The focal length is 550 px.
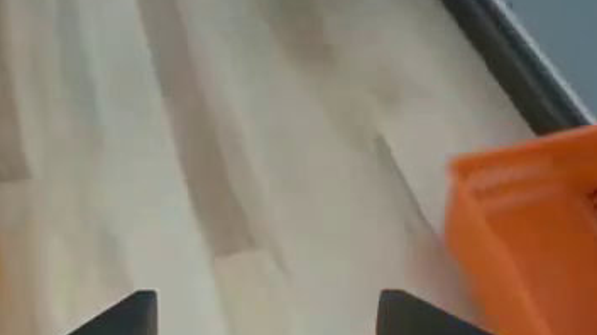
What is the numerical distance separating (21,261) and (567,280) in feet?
0.996

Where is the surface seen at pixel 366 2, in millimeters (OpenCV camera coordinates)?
(49, -125, 443)

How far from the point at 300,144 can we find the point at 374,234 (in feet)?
0.247

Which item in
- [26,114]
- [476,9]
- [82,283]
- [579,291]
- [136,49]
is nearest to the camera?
[82,283]

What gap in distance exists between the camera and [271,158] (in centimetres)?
35.0

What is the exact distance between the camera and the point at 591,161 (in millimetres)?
328

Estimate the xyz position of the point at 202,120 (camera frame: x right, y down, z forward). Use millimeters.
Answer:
(-64, -30, 361)

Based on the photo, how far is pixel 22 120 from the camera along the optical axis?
0.346 meters

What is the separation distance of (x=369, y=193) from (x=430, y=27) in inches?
6.22

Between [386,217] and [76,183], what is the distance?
188mm

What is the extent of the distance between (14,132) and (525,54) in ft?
1.118

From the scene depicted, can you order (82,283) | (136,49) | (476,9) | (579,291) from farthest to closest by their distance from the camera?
1. (476,9)
2. (136,49)
3. (579,291)
4. (82,283)

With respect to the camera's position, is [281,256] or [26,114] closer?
[281,256]

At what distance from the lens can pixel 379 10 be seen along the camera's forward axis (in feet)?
1.436

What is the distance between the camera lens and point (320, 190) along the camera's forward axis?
339mm

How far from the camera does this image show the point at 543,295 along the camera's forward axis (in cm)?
31.2

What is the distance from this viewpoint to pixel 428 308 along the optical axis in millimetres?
97

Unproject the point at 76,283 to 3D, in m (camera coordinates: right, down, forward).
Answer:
(-0.123, 0.064, 0.286)

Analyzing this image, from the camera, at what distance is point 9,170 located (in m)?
0.323

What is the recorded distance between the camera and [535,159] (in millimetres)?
309

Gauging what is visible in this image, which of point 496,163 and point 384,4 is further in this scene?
point 384,4

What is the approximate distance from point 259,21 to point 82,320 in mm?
254

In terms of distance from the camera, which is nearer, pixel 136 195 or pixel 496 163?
pixel 496 163
